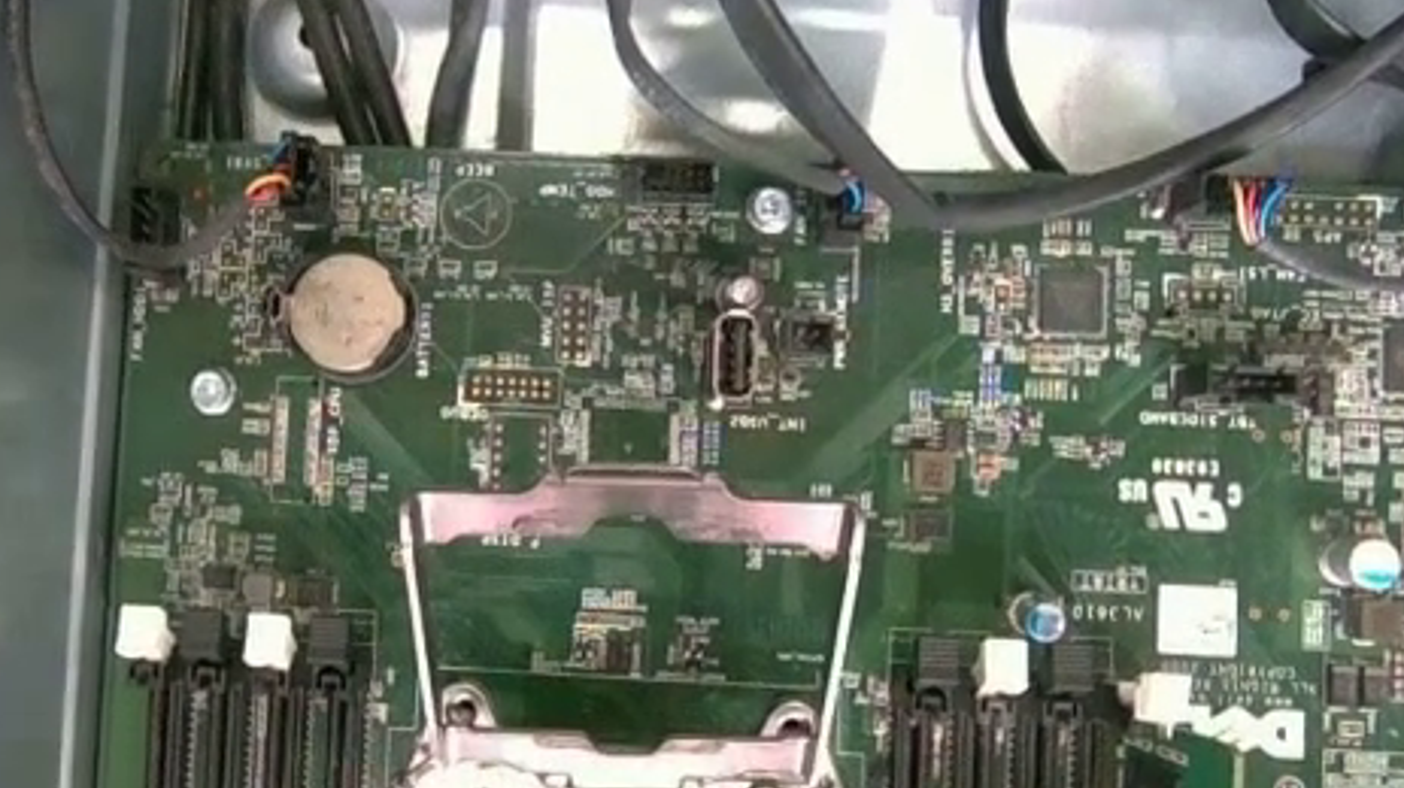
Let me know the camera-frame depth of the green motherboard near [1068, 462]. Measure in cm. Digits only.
20.2

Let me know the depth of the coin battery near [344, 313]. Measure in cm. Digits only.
20.2

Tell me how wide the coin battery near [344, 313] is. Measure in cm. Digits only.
2.2

